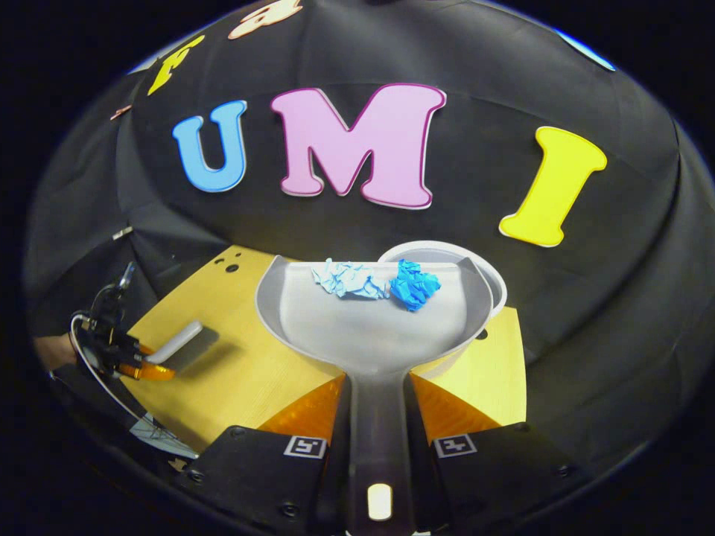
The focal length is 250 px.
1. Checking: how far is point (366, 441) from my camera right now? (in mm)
84 millimeters
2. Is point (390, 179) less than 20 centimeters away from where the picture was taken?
no
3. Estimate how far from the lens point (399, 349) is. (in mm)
177 millimeters
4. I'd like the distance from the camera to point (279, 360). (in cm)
43.4 centimeters
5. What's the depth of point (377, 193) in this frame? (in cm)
46.2 centimeters
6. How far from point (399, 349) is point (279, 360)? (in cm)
35.0 centimeters
